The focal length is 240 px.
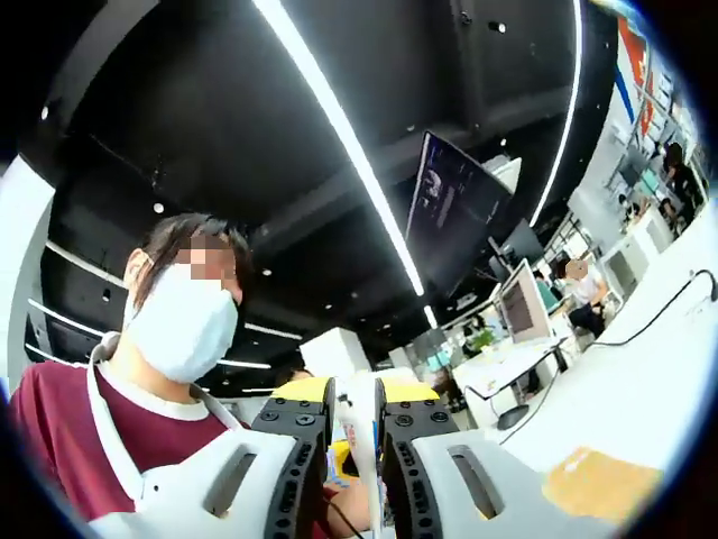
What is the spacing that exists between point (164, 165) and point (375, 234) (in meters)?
2.786

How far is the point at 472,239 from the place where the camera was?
0.722 metres

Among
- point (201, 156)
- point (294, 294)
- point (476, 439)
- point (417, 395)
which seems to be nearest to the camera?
point (476, 439)

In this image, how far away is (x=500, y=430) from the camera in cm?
38.1

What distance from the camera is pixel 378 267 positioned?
394.6 centimetres

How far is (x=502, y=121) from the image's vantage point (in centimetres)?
217.7

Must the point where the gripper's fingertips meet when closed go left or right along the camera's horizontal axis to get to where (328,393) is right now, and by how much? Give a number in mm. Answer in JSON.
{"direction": "left", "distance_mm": 23}

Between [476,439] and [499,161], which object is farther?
[499,161]

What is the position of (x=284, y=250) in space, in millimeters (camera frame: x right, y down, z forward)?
(-928, -249, 2970)

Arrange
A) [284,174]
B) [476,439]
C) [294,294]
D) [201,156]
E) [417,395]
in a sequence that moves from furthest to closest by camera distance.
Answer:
[294,294] → [284,174] → [201,156] → [417,395] → [476,439]

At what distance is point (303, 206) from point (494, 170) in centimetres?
253.3

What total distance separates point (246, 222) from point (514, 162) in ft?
11.722

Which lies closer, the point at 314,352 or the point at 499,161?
the point at 499,161

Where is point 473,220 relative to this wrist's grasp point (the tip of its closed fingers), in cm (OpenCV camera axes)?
(36.7, -21.4, 55.3)

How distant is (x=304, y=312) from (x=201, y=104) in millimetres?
3643

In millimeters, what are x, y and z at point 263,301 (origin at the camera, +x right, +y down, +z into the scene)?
(-1477, 498, 3547)

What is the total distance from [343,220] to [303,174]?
831mm

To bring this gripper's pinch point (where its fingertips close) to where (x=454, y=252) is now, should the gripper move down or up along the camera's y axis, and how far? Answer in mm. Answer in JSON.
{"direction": "up", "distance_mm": 124}

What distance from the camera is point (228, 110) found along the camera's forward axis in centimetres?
147.8

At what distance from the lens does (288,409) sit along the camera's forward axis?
7.3cm

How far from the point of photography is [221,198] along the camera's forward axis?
2142 mm

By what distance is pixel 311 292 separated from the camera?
3.842 metres

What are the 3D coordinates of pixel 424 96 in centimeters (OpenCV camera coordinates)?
(74.3, -188.6, 197.7)

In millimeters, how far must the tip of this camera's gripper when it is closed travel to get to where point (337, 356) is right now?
4638

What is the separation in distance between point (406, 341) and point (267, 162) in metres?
5.130

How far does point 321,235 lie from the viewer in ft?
9.800
